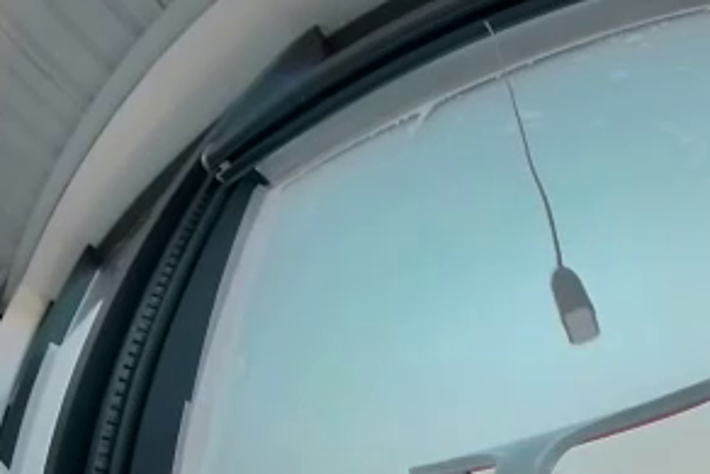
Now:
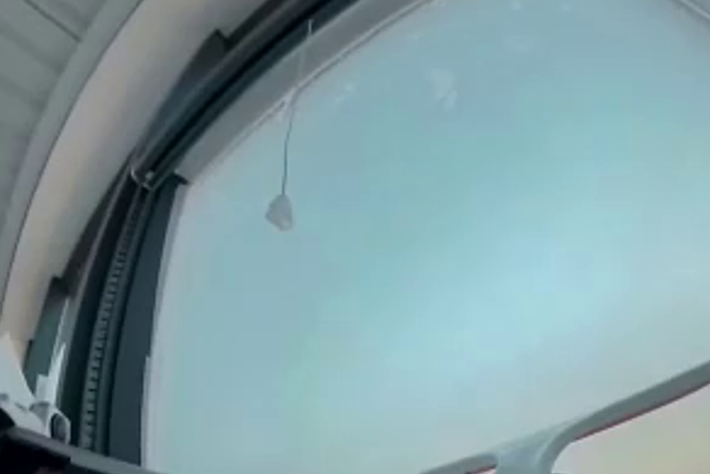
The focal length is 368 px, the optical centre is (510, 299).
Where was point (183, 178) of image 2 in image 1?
[265, 178]
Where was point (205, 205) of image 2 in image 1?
[288, 211]
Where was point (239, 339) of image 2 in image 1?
[356, 444]
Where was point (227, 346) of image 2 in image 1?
[330, 446]
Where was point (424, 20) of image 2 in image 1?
[620, 58]
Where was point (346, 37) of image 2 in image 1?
[511, 56]
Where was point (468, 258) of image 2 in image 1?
out of view
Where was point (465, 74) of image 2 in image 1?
out of view
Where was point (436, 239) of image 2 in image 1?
out of view
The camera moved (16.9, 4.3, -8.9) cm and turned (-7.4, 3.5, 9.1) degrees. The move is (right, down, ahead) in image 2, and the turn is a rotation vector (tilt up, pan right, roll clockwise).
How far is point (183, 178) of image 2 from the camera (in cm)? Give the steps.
Match in image 1: (265, 178)
Lens distortion: too large to triangulate
Depth ≈ 53.0 cm
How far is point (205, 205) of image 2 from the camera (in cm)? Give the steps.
Match in image 1: (288, 211)
Lens distortion: too large to triangulate
Depth ≈ 49.2 cm
